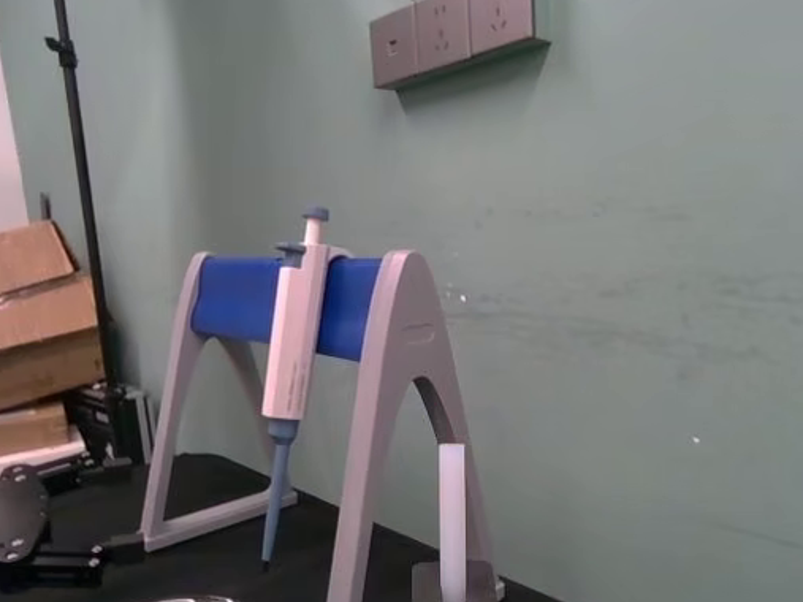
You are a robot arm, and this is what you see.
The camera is 281 mm above the table.
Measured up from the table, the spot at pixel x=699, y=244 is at 261 mm.
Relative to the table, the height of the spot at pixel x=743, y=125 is 369 mm.
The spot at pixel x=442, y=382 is 184 mm above the table.
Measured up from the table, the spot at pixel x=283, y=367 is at 198 mm.
